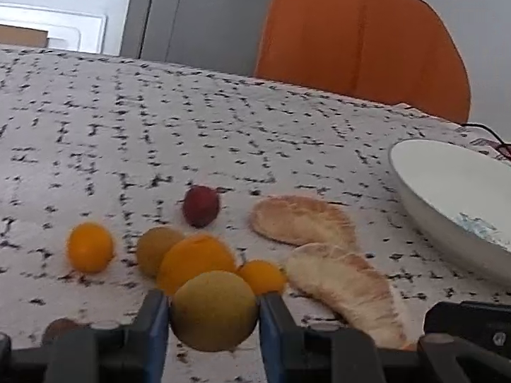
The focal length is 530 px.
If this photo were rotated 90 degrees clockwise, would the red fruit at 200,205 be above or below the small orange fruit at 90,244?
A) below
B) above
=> A
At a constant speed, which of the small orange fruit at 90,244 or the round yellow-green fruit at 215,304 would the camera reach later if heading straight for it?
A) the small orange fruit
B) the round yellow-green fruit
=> A
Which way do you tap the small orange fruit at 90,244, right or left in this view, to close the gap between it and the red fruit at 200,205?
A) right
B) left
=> A
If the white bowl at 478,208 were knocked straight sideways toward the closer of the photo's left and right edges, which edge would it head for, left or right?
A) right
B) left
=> A
